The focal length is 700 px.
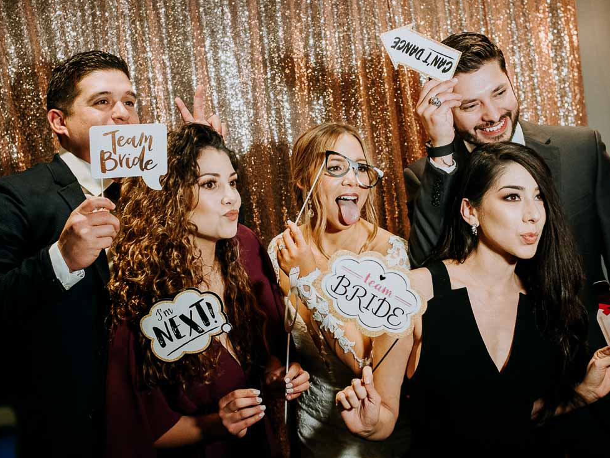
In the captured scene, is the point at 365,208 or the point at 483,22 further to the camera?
the point at 483,22

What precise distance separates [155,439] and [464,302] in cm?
82

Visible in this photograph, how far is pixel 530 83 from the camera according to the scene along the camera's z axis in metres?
2.63

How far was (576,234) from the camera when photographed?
195cm

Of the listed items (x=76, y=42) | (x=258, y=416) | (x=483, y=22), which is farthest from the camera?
(x=483, y=22)

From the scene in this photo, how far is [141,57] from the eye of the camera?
86.2 inches

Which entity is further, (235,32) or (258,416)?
(235,32)

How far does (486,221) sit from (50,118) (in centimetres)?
113

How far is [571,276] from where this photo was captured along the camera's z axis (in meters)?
1.73

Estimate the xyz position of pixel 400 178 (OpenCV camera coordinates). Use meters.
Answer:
(0.34, -0.18, 2.46)

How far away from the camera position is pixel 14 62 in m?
2.07

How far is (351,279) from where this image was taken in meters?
1.60

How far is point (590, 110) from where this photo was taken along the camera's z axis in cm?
283

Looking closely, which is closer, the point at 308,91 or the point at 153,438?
the point at 153,438

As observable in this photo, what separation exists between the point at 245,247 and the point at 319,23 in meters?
0.88

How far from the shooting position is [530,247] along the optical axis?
1.67 m

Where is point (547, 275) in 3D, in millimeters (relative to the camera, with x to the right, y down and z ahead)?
(608, 118, 1728)

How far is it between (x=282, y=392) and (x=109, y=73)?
0.94m

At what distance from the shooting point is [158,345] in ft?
5.46

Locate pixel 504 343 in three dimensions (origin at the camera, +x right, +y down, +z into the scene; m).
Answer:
(0.49, 0.28, 1.71)

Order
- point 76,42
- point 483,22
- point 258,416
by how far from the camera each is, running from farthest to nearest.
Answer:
point 483,22 > point 76,42 > point 258,416

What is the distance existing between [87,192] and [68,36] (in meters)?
0.61

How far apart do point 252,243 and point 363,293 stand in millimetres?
451
